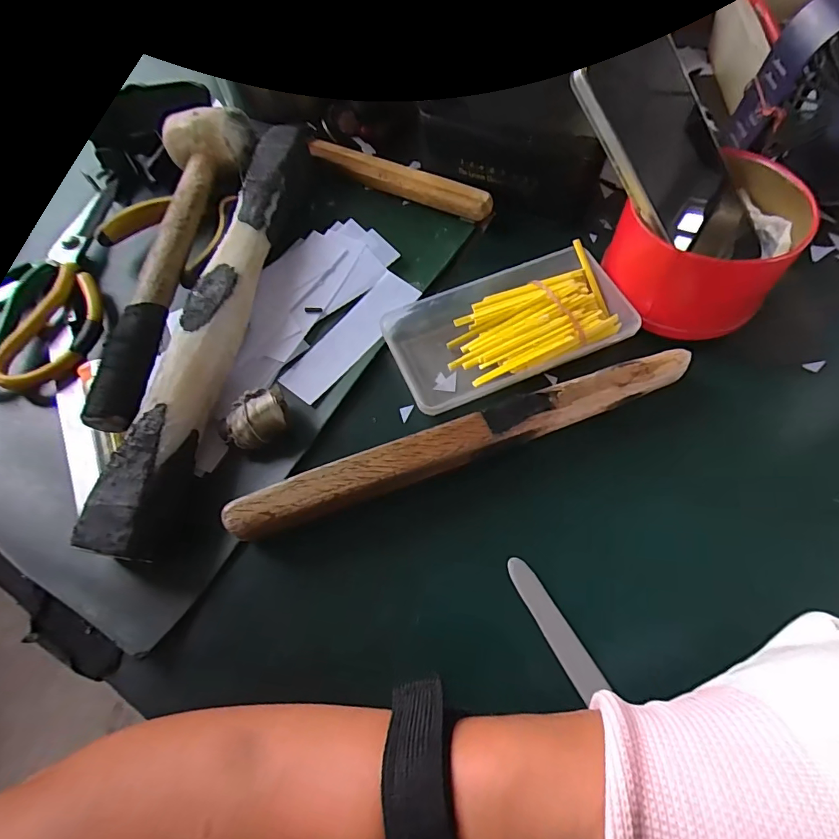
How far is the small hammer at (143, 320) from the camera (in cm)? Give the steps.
Edges: (219, 106), (91, 428)
Actual size across the line of sight: about 24.1 cm
Size in pixels = sqrt((219 - 91)^2 + (428 - 106)^2) = 347 px
Focal length: about 460 px
Depth = focal length * actual size / size in pixels = 460 * 24.1 / 347 = 31.9 cm
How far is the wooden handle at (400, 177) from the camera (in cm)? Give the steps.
Edges: (310, 150), (491, 211)
Actual size across the line of sight: about 15.2 cm
Size in pixels = sqrt((491 - 310)^2 + (211 - 150)^2) = 191 px
Depth = focal length * actual size / size in pixels = 460 * 15.2 / 191 = 36.6 cm
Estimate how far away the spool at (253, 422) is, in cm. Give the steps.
Edges: (220, 421), (287, 421)
Actual size across the line of sight: about 4.1 cm
Size in pixels = 287 - 220 = 67 px
Depth = focal length * actual size / size in pixels = 460 * 4.1 / 67 = 28.1 cm
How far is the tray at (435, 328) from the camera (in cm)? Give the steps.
Edges: (398, 369), (614, 283)
Actual size across the line of sight: about 15.1 cm
Size in pixels = sqrt((614 - 398)^2 + (369 - 283)^2) = 232 px
Depth = focal length * actual size / size in pixels = 460 * 15.1 / 232 = 29.9 cm
